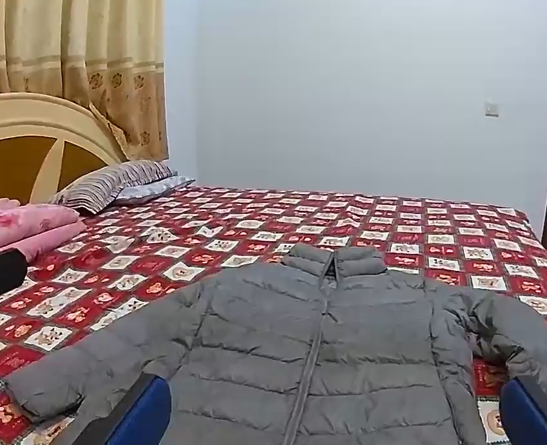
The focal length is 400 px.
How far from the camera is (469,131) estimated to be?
223.9 centimetres

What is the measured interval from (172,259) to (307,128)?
1.853 m

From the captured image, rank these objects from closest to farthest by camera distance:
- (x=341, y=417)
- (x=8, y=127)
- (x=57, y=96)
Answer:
1. (x=341, y=417)
2. (x=8, y=127)
3. (x=57, y=96)

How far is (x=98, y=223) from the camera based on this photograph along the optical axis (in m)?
1.375

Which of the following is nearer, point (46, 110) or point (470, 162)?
point (46, 110)

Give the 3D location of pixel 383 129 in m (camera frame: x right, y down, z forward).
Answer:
(0.686, -0.604, 2.439)

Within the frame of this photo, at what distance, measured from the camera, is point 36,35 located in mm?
1454

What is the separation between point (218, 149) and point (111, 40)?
47.45 inches

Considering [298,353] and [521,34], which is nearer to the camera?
[298,353]

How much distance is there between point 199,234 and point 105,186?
699 millimetres

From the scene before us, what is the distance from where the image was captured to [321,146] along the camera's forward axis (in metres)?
2.610

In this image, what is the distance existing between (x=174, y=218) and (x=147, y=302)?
623 millimetres

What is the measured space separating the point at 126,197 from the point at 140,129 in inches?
28.26

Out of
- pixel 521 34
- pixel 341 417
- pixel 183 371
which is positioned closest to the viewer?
pixel 341 417

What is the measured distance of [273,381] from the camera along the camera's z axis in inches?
18.62

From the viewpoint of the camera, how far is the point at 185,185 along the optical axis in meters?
1.996

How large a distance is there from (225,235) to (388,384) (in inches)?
31.33

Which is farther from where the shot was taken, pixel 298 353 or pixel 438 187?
pixel 438 187

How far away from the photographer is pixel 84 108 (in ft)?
5.883

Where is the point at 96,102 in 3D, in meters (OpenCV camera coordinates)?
(-0.954, -0.646, 1.909)

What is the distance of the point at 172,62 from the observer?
2.528 m

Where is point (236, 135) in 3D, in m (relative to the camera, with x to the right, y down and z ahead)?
(-0.273, -0.627, 2.812)

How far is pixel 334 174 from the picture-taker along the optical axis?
2621 millimetres
